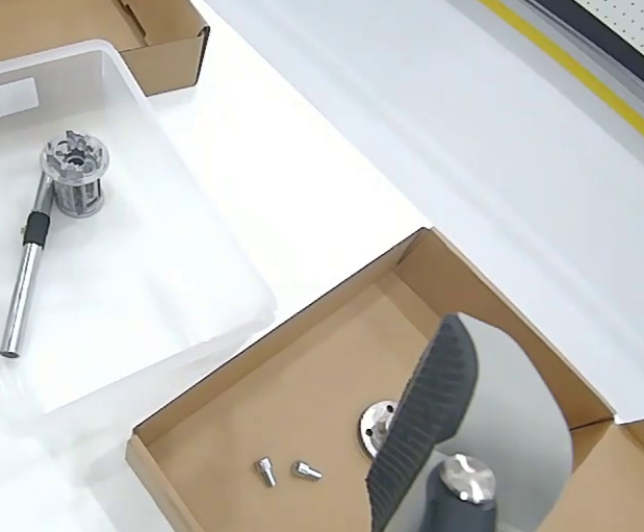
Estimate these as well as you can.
**Question:** I'd like to know the distance between the slim steel rod near x=25, y=281 and the round flange near x=374, y=416. In centimetres, please.
**Answer:** 30.6 cm

**Question:** camera distance: point x=281, y=262 less than the slim steel rod near x=25, y=281? (yes/no)
**Answer:** no

**Question:** Which of point x=190, y=254 and point x=379, y=99 is the camera farther from?
**Answer:** point x=379, y=99

**Question:** Say the depth of point x=491, y=60. In centimetres, please.
**Answer:** 189.1 cm

**Question:** Which is the more faraway one, point x=273, y=418 or point x=21, y=25?
**Answer:** point x=21, y=25

**Question:** What is the distance between the camera and the toothed metal hub near x=76, y=169? In centimetres, please.
**Answer:** 38.3 cm

**Question:** If I'm looking through this camera, how far away is the round flange near x=374, y=416? In centimetres, please.
**Answer:** 41.8 cm

